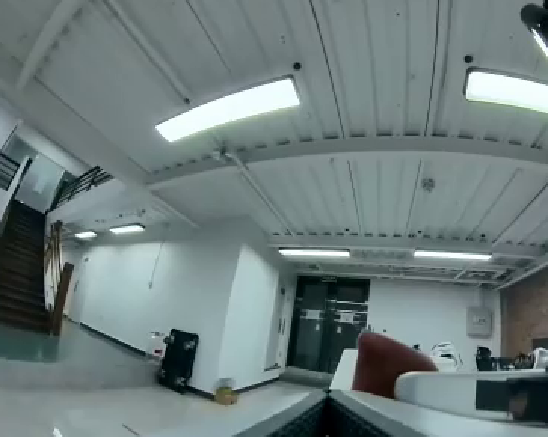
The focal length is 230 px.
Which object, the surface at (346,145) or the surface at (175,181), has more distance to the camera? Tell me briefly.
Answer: The surface at (175,181) is further.
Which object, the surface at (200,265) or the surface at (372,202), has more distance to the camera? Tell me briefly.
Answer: The surface at (200,265) is further.
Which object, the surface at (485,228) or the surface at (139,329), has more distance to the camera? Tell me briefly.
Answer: The surface at (139,329) is further.
